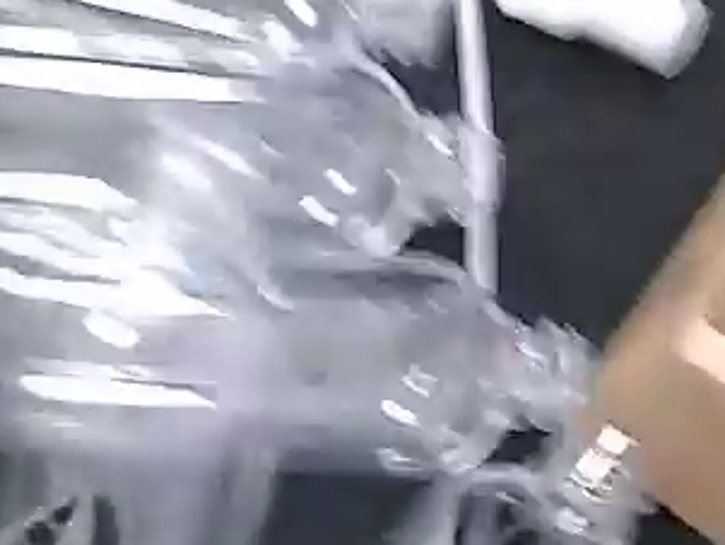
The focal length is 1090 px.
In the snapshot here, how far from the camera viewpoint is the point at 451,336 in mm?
219

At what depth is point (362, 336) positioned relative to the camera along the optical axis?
210 mm

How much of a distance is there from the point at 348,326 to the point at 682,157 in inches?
3.87

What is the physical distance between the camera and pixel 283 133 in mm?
217

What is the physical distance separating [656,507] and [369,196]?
0.087 meters

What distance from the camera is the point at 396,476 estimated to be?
222 millimetres

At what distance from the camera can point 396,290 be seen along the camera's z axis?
217mm

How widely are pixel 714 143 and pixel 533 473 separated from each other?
0.091 metres

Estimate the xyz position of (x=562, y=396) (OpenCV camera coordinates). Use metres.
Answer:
(0.040, 0.025, 0.227)

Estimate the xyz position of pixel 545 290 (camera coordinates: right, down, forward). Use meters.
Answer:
(0.039, 0.004, 0.246)

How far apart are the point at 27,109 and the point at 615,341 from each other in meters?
0.131

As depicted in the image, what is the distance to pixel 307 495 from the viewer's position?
0.217 m

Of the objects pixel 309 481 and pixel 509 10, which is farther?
pixel 509 10

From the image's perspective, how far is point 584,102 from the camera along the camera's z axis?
0.265 metres

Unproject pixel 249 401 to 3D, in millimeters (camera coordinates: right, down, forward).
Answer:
(-20, 23, 197)

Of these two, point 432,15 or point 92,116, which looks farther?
point 432,15

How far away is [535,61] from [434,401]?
0.092m

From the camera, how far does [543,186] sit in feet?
0.837

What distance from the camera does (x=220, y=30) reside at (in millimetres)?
227

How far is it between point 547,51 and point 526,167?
3.1 cm
